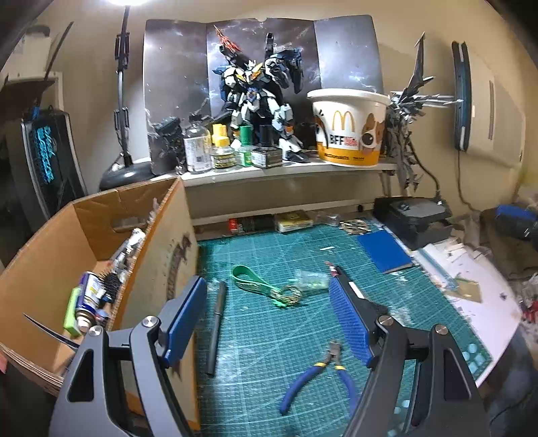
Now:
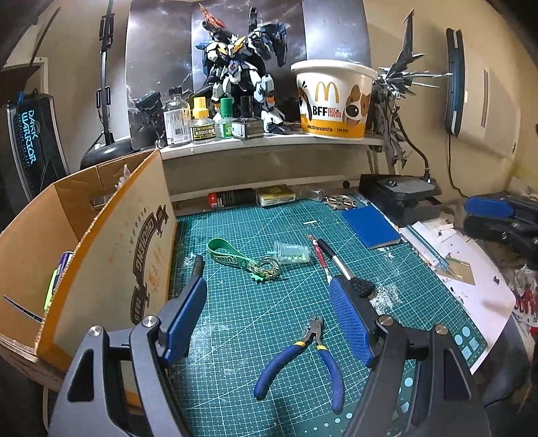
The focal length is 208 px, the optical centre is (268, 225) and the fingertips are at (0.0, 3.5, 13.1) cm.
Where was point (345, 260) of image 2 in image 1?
[361, 285]
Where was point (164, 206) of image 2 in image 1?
[188, 233]
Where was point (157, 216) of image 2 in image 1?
[182, 245]
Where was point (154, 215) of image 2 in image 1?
[180, 244]
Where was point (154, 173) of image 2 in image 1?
[178, 202]
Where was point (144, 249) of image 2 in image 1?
[173, 279]
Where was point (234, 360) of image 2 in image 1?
[260, 381]
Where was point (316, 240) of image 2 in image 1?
[334, 266]
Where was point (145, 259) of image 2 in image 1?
[175, 288]
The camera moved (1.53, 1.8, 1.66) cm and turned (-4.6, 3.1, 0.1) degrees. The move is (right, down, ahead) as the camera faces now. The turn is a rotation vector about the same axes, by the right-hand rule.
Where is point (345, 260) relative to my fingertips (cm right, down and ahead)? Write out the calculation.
Match in image 1: (361, 285)
Lens distortion: too large to triangulate
Depth by eye ≈ 29.2 cm
Right of the camera ≈ 11.4 cm
Down from the camera ≈ 5.2 cm
From the fingertips = (right, down, depth) - fingertips = (11.4, 5.2, 29.2) - (0.0, 3.5, 13.1) = (11.4, 1.7, 16.1) cm
If I closed now, would that point be between the fingertips? no
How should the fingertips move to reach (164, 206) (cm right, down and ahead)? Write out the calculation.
Match in image 1: (188, 233)
Lens distortion: too large to triangulate
Depth by eye ≈ 30.6 cm
Right of the camera ≈ -16.8 cm
Down from the camera ≈ -3.1 cm
From the fingertips = (right, down, depth) - fingertips = (-16.8, -3.1, 30.6) - (0.0, 3.5, 13.1) = (-16.8, -6.6, 17.5) cm
If I closed now, would that point be between the fingertips? no
